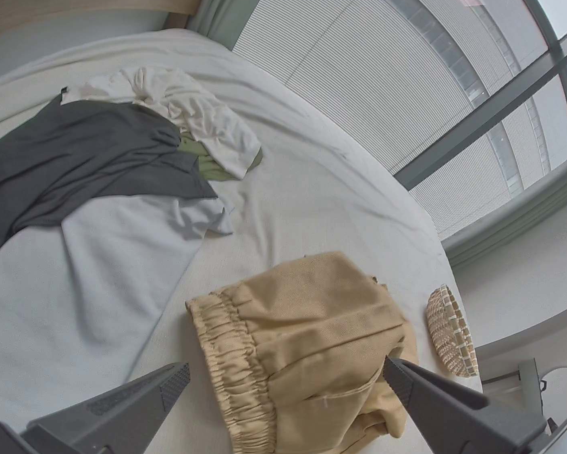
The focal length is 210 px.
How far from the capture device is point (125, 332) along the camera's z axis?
0.442ft

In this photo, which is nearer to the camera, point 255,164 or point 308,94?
point 255,164

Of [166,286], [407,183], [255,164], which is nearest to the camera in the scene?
[166,286]

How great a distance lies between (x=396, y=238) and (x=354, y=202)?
0.214m

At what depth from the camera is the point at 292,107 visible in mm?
771

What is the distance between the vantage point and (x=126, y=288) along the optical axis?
0.502 feet

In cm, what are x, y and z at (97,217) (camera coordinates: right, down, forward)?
(-17.4, -1.5, 15.7)

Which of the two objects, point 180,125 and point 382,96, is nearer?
point 180,125

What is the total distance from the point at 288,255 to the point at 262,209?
0.086 metres

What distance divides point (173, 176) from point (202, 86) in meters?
0.386

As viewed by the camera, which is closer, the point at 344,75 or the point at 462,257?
the point at 344,75

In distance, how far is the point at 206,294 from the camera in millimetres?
213

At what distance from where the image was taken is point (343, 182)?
1.995ft

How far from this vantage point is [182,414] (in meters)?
0.126

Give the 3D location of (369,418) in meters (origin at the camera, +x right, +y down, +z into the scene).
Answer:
(0.107, 0.227, 0.176)

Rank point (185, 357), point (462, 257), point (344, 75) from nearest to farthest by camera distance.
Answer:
point (185, 357) → point (344, 75) → point (462, 257)

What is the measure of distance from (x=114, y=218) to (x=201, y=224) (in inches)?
3.82

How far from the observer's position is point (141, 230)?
7.38 inches

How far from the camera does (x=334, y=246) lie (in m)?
0.399

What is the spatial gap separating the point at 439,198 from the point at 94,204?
1799mm

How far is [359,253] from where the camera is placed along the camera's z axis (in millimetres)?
440

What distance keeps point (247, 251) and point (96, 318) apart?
19.1 centimetres

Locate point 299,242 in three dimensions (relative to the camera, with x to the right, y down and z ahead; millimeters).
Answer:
(26, 26, 346)
